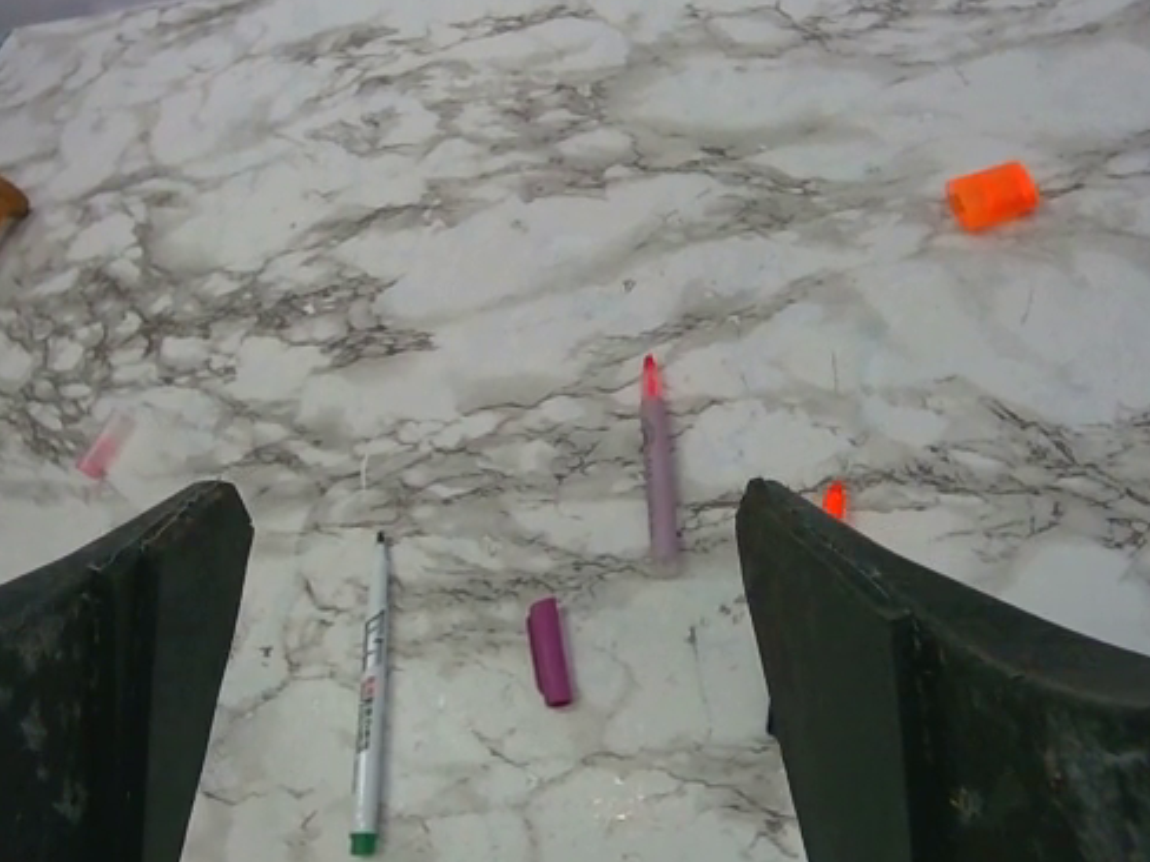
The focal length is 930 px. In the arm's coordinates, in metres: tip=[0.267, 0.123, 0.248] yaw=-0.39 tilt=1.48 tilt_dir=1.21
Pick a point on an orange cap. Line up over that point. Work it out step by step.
Orange cap: pixel (983, 199)
Spot straight below the gripper: (721, 787)
Offset right in the image ≈ 0.150 m
Offset up in the image ≈ 0.227 m
Image right, in the arm's axes = (cos(yaw), sin(yaw)) = (cos(-0.39), sin(-0.39)) = (0.925, -0.380)
Image up, in the arm's axes = (-sin(yaw), cos(yaw)) = (0.380, 0.925)
Move = offset right · image right + offset up · image up = 0.150 · (0.925, -0.380) + 0.227 · (0.380, 0.925) = (0.225, 0.153) m
Target = tip + move = (0.267, 0.123) + (0.225, 0.153) = (0.492, 0.276) m
Distance to move = √(0.225² + 0.153²) = 0.272 m
Already lined up (within 0.02 m)? 0.272 ≥ 0.02, so no
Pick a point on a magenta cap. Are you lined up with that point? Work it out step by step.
Magenta cap: pixel (545, 625)
Spot straight below the gripper: (721, 787)
Offset right in the image ≈ -0.061 m
Offset up in the image ≈ 0.065 m
Image right, in the arm's axes = (cos(yaw), sin(yaw)) = (cos(-0.39), sin(-0.39)) = (0.925, -0.380)
Image up, in the arm's axes = (-sin(yaw), cos(yaw)) = (0.380, 0.925)
Move = offset right · image right + offset up · image up = -0.061 · (0.925, -0.380) + 0.065 · (0.380, 0.925) = (-0.032, 0.083) m
Target = tip + move = (0.267, 0.123) + (-0.032, 0.083) = (0.235, 0.206) m
Distance to move = √((-0.032)² + 0.083²) = 0.089 m
Lined up (within 0.02 m)? 0.089 ≥ 0.02, so no
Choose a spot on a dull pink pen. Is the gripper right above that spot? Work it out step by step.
Dull pink pen: pixel (653, 410)
Spot straight below the gripper: (721, 787)
Offset right in the image ≈ -0.008 m
Offset up in the image ≈ 0.157 m
Image right, in the arm's axes = (cos(yaw), sin(yaw)) = (cos(-0.39), sin(-0.39)) = (0.925, -0.380)
Image up, in the arm's axes = (-sin(yaw), cos(yaw)) = (0.380, 0.925)
Move = offset right · image right + offset up · image up = -0.008 · (0.925, -0.380) + 0.157 · (0.380, 0.925) = (0.052, 0.148) m
Target = tip + move = (0.267, 0.123) + (0.052, 0.148) = (0.319, 0.271) m
Distance to move = √(0.052² + 0.148²) = 0.157 m
Lined up (within 0.02 m)? 0.157 ≥ 0.02, so no
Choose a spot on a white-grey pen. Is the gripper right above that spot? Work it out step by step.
White-grey pen: pixel (378, 618)
Spot straight below the gripper: (721, 787)
Offset right in the image ≈ -0.138 m
Offset up in the image ≈ 0.078 m
Image right, in the arm's axes = (cos(yaw), sin(yaw)) = (cos(-0.39), sin(-0.39)) = (0.925, -0.380)
Image up, in the arm's axes = (-sin(yaw), cos(yaw)) = (0.380, 0.925)
Move = offset right · image right + offset up · image up = -0.138 · (0.925, -0.380) + 0.078 · (0.380, 0.925) = (-0.098, 0.125) m
Target = tip + move = (0.267, 0.123) + (-0.098, 0.125) = (0.169, 0.248) m
Distance to move = √((-0.098)² + 0.125²) = 0.159 m
Lined up (within 0.02 m)? 0.159 ≥ 0.02, so no
